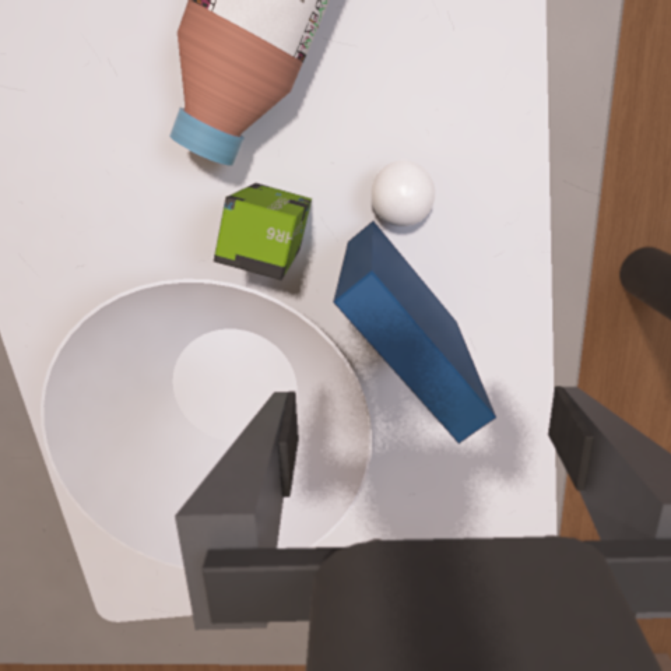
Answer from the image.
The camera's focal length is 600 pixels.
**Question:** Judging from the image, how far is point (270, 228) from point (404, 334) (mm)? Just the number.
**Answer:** 77

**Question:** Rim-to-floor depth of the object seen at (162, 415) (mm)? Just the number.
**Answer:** 58

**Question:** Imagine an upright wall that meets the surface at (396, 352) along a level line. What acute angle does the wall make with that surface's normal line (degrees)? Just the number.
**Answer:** 0

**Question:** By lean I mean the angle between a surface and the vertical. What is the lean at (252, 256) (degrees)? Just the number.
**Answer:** 90

